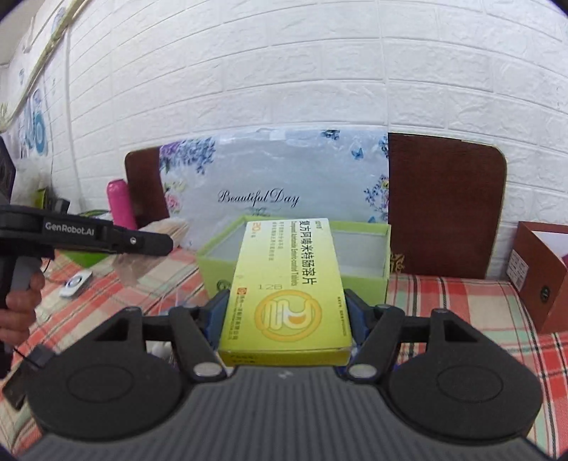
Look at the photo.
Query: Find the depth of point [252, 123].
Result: Around 0.466 m
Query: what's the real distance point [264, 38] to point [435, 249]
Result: Around 0.489 m
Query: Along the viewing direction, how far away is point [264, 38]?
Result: Around 0.388 m
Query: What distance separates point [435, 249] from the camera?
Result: Around 0.409 m
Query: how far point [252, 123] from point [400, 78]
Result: Around 0.279 m
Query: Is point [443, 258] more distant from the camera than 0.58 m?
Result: No
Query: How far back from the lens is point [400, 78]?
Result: Around 0.344 m
